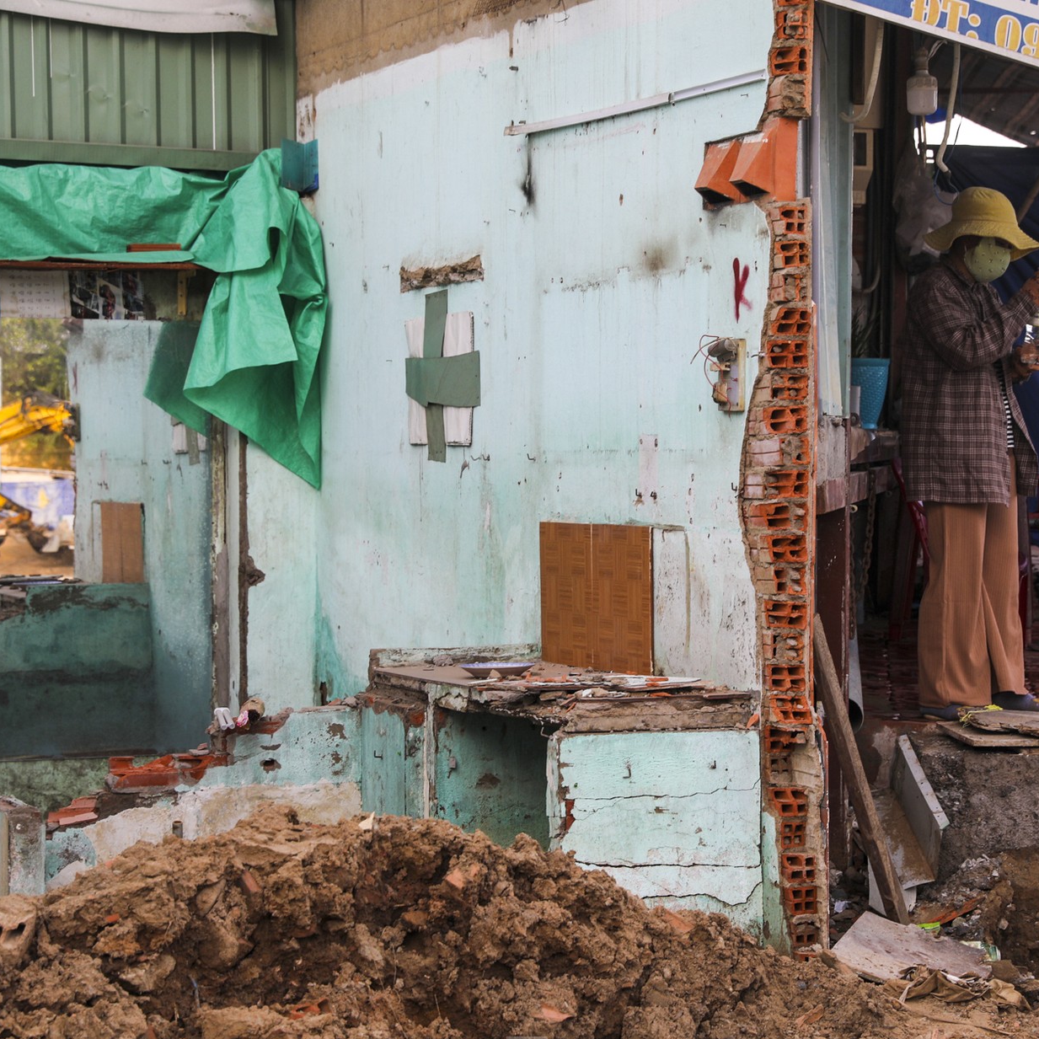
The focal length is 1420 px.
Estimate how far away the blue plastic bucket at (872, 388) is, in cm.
739.8
